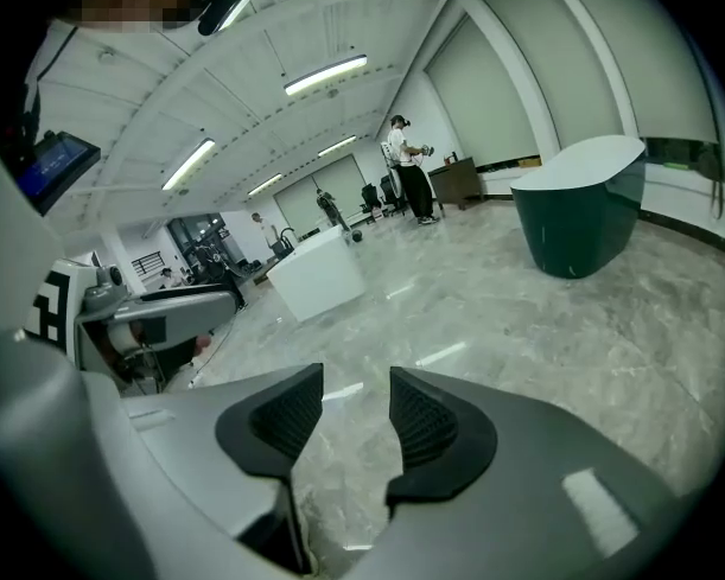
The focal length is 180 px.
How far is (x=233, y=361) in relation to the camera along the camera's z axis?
1534mm

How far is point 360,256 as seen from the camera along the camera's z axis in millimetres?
2676

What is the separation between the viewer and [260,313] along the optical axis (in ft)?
8.087

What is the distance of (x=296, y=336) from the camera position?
147.1 centimetres

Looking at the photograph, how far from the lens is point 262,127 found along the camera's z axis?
2112 millimetres

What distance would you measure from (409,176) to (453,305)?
2.207 meters

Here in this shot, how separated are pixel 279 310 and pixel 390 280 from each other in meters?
1.529

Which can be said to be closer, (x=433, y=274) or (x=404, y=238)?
(x=433, y=274)

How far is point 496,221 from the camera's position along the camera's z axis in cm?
163.3

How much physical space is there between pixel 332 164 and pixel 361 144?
1.175m

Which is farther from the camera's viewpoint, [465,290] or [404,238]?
[404,238]

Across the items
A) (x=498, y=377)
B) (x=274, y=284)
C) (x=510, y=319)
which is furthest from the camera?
(x=274, y=284)

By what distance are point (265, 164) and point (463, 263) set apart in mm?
5150

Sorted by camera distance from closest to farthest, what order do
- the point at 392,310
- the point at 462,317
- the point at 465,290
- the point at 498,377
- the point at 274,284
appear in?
the point at 498,377 < the point at 462,317 < the point at 465,290 < the point at 392,310 < the point at 274,284

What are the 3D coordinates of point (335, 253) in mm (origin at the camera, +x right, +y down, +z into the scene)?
(-222, -300, 1428)

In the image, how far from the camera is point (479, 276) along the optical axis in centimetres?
107.6

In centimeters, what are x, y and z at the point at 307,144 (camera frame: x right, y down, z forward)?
(-143.1, -384.0, 376.9)

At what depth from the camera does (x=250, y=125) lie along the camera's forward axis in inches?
78.79

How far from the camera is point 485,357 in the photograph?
648 mm

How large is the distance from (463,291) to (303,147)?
5.165 meters

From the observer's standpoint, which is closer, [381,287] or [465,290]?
[465,290]

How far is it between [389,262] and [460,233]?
86.9 cm

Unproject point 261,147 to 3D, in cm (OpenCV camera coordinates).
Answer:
(-216.8, -304.3, 287.3)
